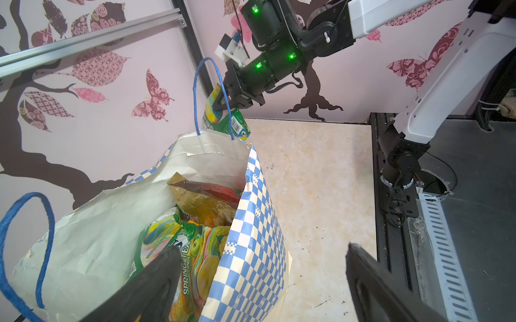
Q1. Is the gripper pointing at the green packet near (215, 120) tightly enough, meaning within 2 inches? Reply YES or NO.
A1. NO

Q2. Depth of the green packet near (215, 120) from the viewer? Tell me briefly.
A2. Depth: 16.0 inches.

